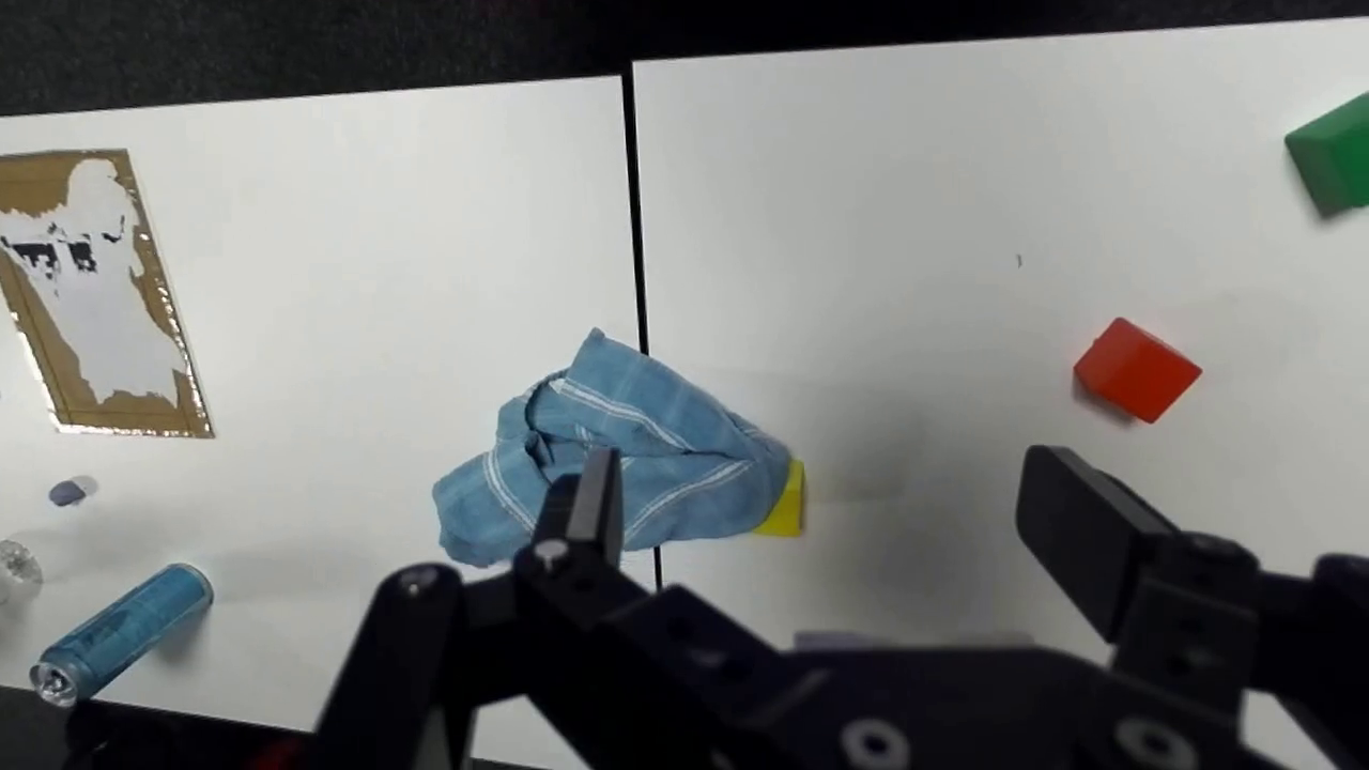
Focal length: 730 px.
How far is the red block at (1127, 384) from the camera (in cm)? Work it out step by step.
Real size ≈ 5.8 cm
Endpoints: (1110, 410), (1158, 338)
Size in the image = √((1158 - 1110)² + (410 - 338)²) = 87 px
Depth = focal length · real size / size in the image = 730 · 5.8 / 87 = 48.7 cm
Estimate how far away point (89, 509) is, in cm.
85.4
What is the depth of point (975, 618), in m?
0.661
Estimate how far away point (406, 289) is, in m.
0.661
